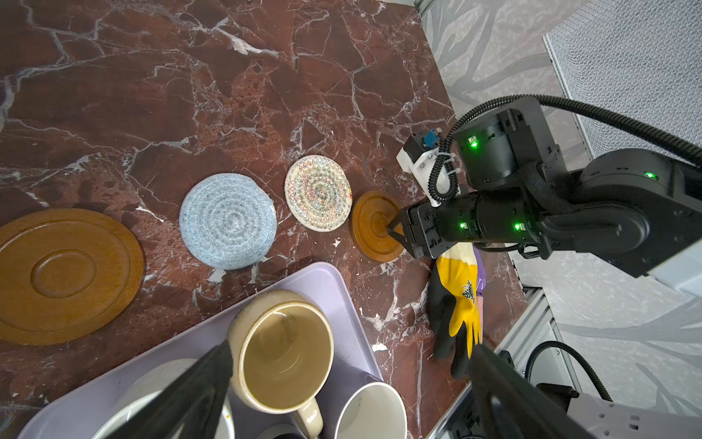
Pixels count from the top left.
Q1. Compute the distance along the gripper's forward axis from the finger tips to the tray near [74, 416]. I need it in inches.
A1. About 2.3in.

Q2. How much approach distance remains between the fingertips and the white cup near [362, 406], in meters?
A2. About 0.125m.

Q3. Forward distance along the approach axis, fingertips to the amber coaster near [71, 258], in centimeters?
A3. About 12.6cm.

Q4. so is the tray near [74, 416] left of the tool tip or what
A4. Yes.

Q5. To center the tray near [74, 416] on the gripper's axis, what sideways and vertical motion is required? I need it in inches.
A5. 9.2in left; 5.8in down.

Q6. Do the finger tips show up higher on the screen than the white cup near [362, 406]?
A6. Yes.

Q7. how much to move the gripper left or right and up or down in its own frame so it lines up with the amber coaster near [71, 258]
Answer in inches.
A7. 9.8in left; 1.7in down.

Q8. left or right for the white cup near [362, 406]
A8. Right.

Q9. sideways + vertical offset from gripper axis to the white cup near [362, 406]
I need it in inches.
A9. 0.7in right; 10.4in down.

